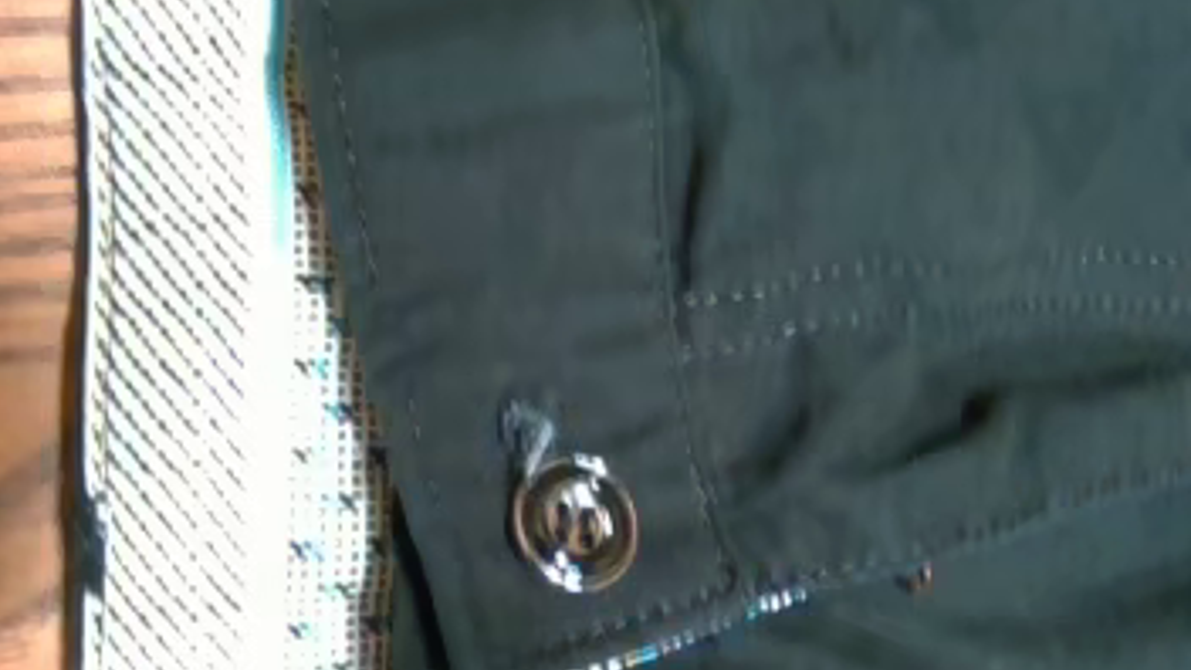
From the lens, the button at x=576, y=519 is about 13.4 cm away.
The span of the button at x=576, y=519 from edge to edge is 1.5 cm.
